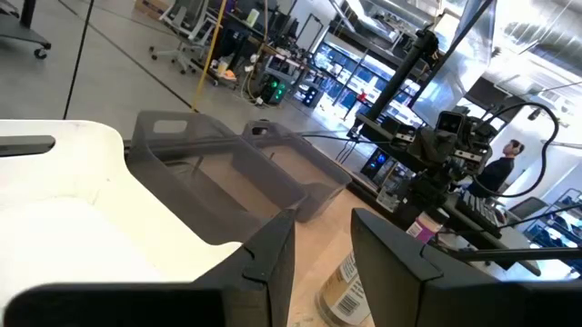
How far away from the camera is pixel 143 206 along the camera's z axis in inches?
10.34

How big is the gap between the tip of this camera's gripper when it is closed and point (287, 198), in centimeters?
37.3

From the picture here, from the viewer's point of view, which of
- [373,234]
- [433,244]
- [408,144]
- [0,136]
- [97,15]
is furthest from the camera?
[97,15]

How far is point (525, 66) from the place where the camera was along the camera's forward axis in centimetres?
388.4

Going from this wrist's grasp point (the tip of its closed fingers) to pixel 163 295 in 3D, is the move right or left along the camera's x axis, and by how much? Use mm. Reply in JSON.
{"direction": "left", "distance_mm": 26}

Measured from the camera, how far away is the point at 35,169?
0.792ft

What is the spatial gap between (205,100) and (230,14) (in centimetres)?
140.2

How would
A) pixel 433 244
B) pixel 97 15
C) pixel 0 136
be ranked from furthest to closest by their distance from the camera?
pixel 97 15 → pixel 433 244 → pixel 0 136

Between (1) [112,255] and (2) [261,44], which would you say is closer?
(1) [112,255]

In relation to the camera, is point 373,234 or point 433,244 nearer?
point 373,234

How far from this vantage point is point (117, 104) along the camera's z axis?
2.25 m

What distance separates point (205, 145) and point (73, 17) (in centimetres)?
406.6

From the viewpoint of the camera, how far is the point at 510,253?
0.66 meters

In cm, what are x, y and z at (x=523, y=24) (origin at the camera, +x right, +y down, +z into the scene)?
(273.7, -168.7, 346.7)

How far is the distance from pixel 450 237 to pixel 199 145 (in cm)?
76.0

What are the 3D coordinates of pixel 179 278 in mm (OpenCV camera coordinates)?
(-95, 93, 244)

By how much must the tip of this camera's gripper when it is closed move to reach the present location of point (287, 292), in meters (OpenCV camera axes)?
(-0.012, 0.017, -0.025)

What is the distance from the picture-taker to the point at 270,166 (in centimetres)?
48.7

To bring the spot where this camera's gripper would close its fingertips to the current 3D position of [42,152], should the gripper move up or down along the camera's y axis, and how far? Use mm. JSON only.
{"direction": "up", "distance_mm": 31}

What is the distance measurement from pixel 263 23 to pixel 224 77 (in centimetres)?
94.7

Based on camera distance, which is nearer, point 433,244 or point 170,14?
point 433,244

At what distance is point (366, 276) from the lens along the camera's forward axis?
89mm

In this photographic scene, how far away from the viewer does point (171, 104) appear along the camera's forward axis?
2.80 metres

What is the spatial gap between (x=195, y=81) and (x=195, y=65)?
1.617 feet

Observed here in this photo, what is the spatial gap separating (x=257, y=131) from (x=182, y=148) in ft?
0.63

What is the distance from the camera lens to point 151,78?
120.95 inches

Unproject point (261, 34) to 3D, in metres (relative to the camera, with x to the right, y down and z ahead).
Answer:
(-0.455, -1.887, 4.176)
